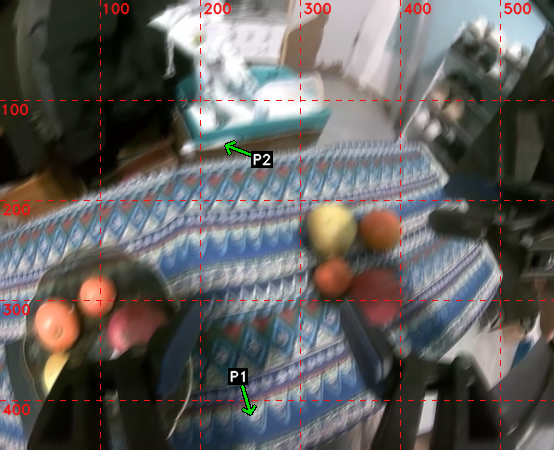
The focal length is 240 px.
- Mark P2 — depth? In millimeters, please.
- About 470 mm from the camera.
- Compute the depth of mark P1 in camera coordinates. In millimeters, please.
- 174 mm or so.
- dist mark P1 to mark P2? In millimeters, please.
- roughly 466 mm
